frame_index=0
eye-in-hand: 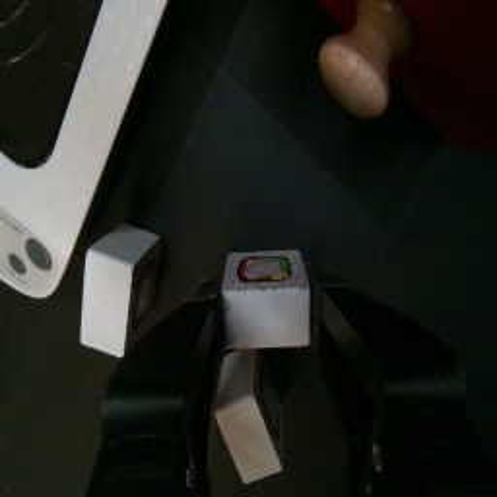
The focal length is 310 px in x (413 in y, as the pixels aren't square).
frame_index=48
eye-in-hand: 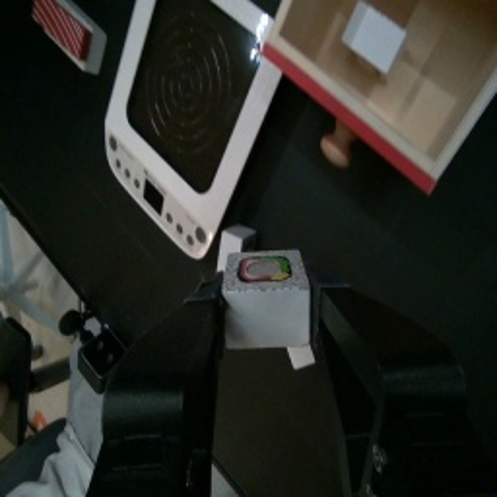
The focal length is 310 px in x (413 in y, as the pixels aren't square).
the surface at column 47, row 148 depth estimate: 41.4 cm.
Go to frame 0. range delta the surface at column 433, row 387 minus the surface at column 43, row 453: -12.2 cm.
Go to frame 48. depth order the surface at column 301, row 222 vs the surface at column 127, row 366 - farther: The surface at column 301, row 222.
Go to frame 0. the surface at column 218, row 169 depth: 14.8 cm.
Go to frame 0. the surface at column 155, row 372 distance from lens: 7.6 cm.
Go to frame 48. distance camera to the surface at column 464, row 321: 22.8 cm.
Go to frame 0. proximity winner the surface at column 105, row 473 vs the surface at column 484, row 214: The surface at column 105, row 473.
